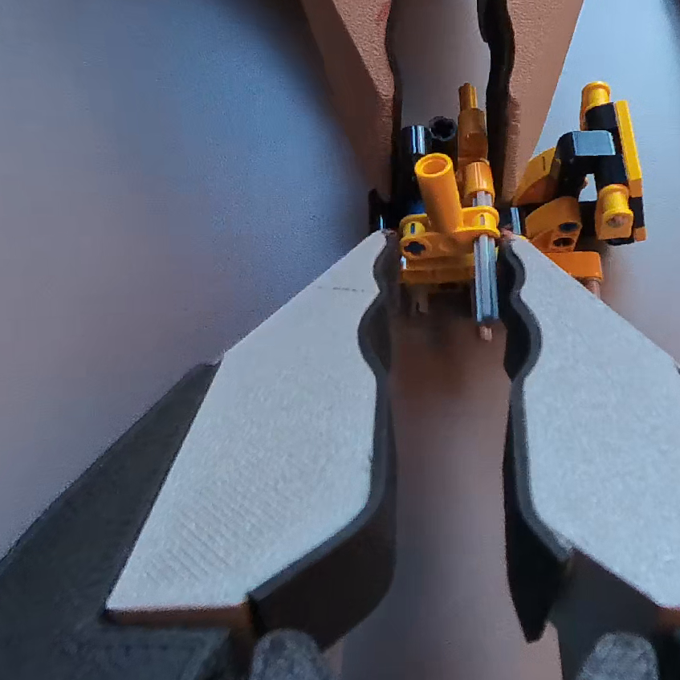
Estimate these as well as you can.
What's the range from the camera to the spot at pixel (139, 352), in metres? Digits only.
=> 0.190
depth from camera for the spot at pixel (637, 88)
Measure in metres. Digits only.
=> 0.200
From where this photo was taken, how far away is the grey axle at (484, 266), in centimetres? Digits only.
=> 13.2
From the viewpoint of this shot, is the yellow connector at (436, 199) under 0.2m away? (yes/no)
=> yes
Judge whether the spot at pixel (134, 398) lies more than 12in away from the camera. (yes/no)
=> no
